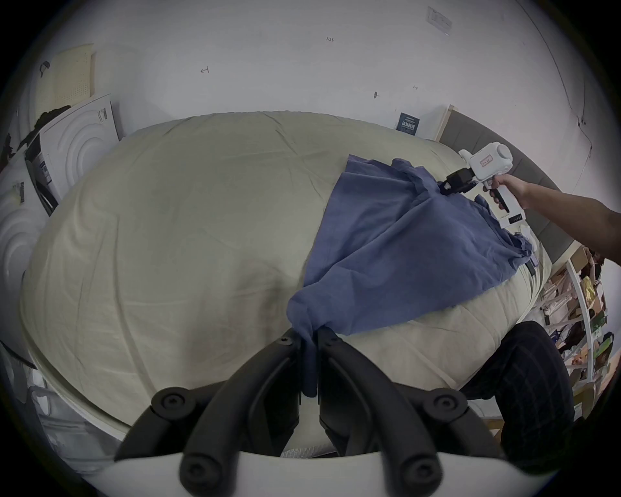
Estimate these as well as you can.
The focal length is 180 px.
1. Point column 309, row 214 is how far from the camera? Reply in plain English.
The image puts point column 309, row 214 at a depth of 27.5 cm.
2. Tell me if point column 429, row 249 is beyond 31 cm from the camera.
No.
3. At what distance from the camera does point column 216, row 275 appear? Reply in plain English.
Seen from the camera, point column 216, row 275 lies at a depth of 19.5 cm.
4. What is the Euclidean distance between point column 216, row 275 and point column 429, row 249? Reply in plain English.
Straight-line distance, point column 216, row 275 to point column 429, row 249: 28.5 cm.
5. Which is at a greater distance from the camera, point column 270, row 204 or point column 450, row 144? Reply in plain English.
As for point column 270, row 204 and point column 450, row 144, the farther away is point column 450, row 144.
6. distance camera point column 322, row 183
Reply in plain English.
The range from the camera to point column 322, row 183 is 33.3 cm.
